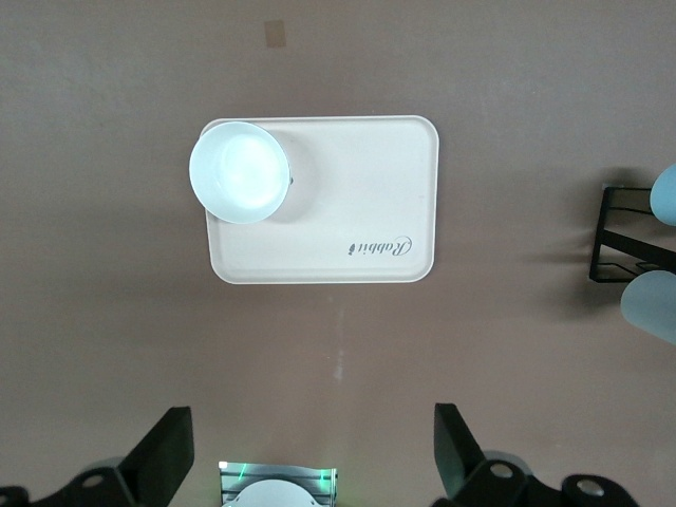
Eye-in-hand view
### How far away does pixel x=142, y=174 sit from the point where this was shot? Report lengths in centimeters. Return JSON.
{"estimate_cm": 54.0}

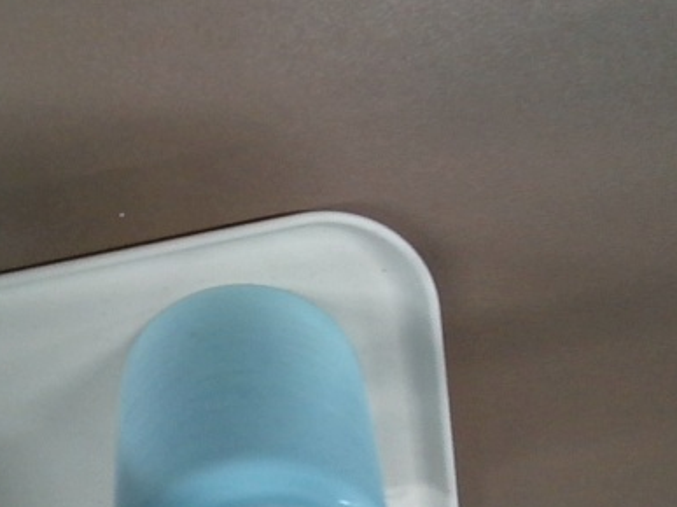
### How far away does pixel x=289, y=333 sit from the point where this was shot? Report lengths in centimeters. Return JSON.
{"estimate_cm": 18.3}

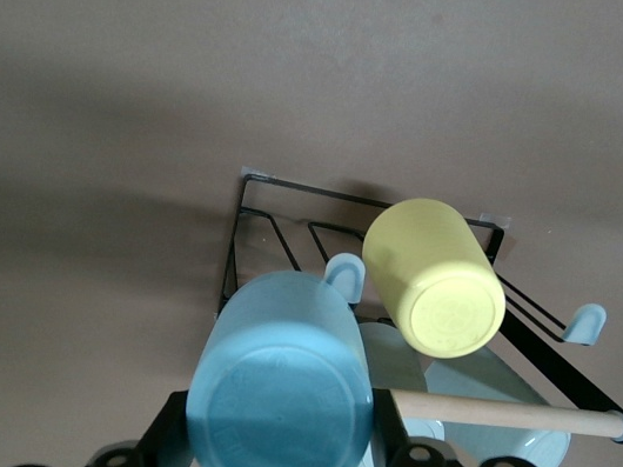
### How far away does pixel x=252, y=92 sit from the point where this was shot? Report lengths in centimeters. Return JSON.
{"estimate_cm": 33.2}

